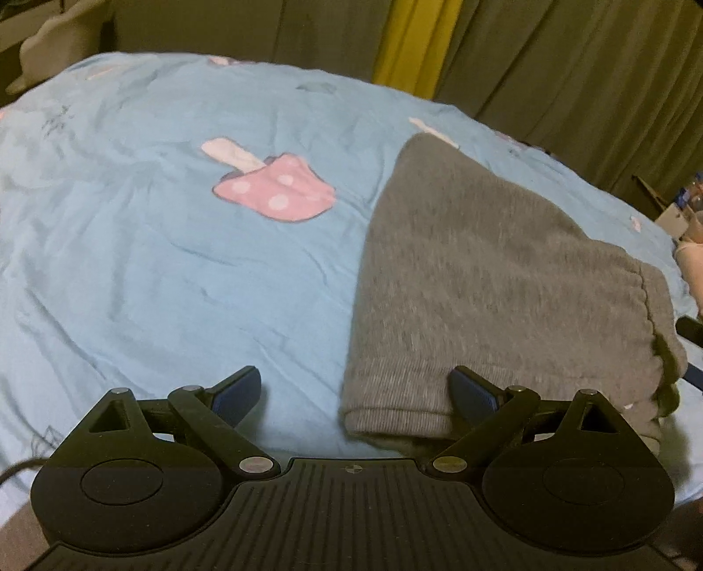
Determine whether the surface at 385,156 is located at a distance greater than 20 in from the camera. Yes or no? No.
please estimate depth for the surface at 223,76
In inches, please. 15.9 in, roughly.
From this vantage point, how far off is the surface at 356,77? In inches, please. Depth: 41.4 in.
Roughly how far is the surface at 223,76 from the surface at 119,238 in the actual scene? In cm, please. I'd say 35.6 cm.
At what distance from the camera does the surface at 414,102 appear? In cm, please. Close to 50.8 cm.
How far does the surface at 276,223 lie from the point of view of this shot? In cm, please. The depth is 25.7 cm.
